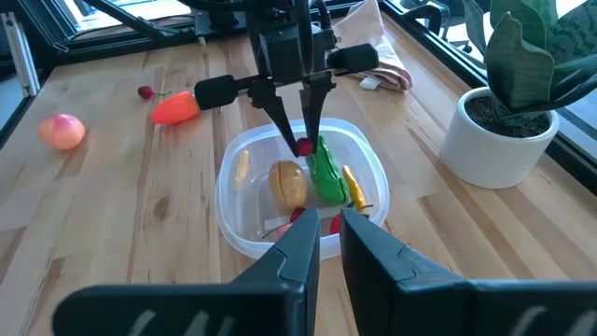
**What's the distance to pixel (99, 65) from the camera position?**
64.4cm.

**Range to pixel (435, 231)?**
32.5cm.

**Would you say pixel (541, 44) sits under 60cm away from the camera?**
Yes.

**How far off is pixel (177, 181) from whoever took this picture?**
40.0cm.

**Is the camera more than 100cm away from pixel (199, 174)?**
No.

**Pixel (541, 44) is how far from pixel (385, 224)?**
21.0cm.

